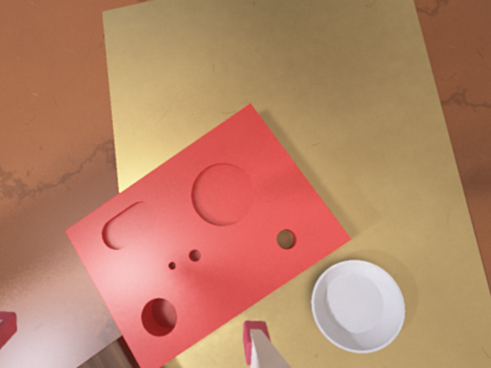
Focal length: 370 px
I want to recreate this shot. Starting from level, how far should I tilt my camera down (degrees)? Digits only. 82
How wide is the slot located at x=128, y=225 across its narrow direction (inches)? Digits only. 1
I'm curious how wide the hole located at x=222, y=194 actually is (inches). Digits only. 2
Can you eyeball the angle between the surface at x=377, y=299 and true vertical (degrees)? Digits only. 89
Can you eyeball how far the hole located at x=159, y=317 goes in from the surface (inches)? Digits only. 1
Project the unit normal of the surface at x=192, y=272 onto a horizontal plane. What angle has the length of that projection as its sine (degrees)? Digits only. 0
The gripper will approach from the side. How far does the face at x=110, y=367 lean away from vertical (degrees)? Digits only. 90
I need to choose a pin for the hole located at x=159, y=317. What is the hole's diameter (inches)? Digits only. 1
